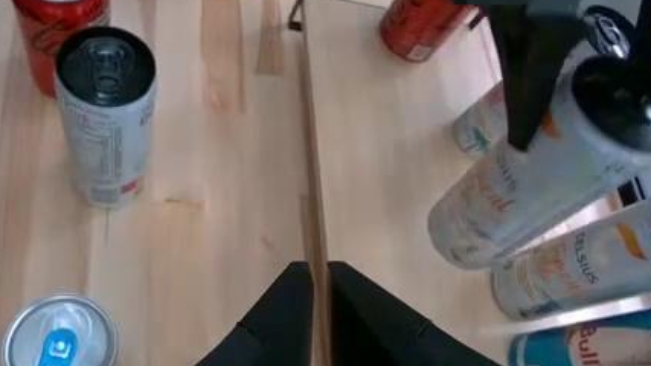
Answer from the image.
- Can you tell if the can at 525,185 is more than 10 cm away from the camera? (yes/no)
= yes
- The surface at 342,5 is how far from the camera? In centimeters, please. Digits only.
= 51.6
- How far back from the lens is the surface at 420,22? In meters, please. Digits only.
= 0.462
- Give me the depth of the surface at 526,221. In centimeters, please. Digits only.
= 28.0
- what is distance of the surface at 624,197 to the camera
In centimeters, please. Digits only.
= 60.7
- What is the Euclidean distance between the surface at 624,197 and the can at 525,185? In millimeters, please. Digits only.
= 423
